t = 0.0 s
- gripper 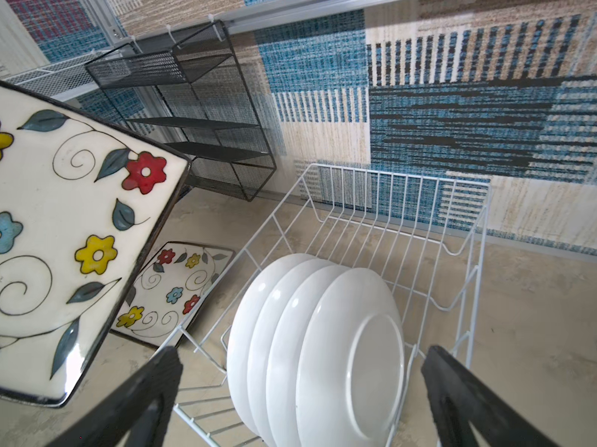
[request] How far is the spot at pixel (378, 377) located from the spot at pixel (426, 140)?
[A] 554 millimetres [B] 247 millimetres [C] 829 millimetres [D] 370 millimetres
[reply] D
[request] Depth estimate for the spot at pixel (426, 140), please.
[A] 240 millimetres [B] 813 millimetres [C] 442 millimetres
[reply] C
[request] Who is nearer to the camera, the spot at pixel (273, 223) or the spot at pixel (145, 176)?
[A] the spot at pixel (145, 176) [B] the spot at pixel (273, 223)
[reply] A
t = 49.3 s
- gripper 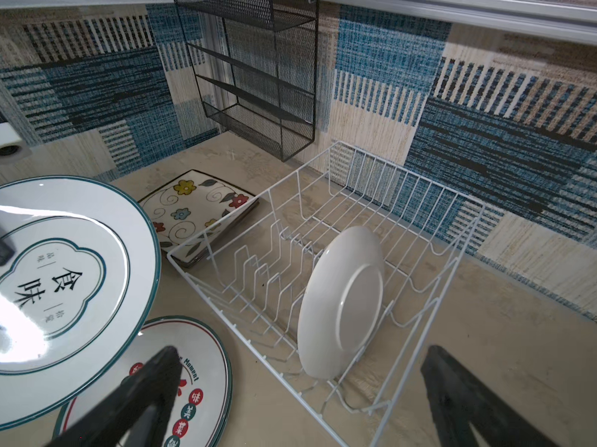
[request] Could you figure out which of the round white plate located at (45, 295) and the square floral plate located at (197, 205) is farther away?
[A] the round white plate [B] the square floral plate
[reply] B
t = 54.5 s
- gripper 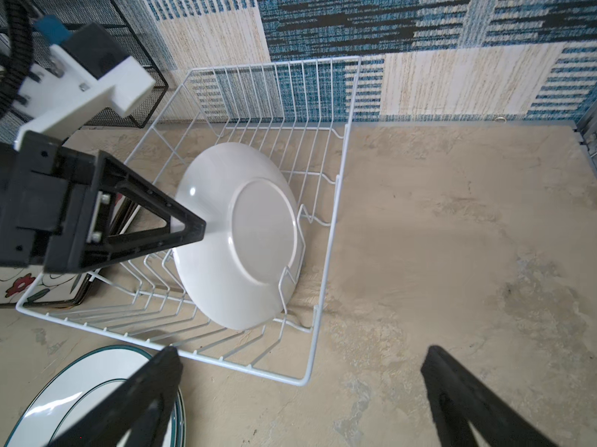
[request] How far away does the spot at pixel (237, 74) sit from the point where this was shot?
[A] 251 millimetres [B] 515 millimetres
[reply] B
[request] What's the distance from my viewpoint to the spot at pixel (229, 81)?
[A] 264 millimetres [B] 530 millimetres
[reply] B
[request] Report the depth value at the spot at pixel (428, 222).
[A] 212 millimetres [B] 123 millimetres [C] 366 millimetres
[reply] C
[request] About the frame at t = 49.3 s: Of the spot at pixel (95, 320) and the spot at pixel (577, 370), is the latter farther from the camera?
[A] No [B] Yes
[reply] B
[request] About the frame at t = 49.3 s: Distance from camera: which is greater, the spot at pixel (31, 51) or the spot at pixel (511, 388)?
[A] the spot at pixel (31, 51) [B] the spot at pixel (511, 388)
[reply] A
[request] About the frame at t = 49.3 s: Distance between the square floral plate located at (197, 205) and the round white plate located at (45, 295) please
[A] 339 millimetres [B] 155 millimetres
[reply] A
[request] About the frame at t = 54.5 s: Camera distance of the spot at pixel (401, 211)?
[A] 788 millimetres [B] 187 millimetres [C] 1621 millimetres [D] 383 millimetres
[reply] D
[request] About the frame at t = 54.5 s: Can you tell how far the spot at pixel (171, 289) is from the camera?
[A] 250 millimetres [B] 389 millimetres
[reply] B
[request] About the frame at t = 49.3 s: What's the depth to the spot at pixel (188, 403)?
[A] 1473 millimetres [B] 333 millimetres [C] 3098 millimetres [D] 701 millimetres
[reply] B
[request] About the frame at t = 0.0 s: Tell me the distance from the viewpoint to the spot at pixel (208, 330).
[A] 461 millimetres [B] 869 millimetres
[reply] A
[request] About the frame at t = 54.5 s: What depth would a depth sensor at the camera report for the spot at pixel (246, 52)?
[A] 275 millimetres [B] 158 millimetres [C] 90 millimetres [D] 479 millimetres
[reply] D
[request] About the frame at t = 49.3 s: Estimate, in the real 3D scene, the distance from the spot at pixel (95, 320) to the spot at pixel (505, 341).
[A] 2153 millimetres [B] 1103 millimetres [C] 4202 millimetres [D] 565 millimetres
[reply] D
